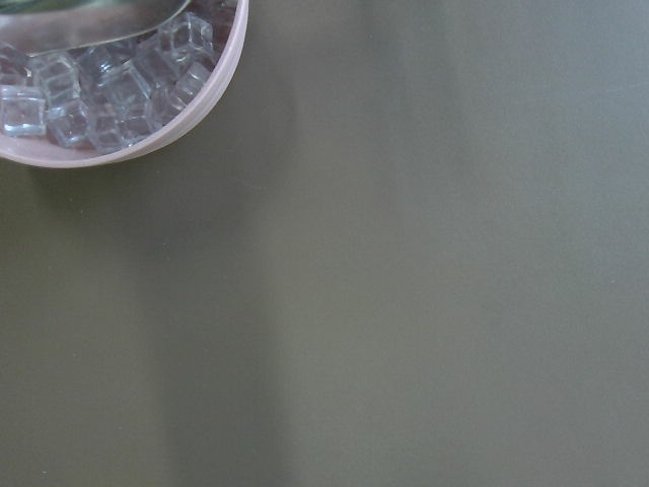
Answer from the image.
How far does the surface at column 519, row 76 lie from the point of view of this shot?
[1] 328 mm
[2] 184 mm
1

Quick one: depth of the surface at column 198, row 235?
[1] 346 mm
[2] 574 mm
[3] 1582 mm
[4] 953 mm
1

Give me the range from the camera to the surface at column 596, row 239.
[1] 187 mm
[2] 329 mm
2

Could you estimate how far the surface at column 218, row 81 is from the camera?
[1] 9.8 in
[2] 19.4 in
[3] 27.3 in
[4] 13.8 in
1

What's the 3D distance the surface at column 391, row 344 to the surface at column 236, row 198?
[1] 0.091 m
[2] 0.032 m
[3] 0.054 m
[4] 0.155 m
4

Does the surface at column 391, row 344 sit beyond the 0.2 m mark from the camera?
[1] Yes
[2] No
1

